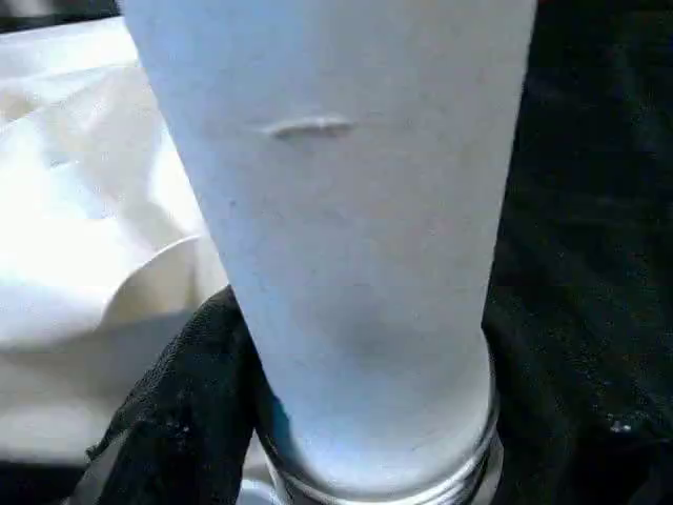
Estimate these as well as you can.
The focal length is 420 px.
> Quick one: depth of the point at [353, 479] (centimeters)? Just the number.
7.8
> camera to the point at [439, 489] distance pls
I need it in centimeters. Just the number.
7.9
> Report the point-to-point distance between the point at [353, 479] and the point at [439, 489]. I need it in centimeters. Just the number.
1.7
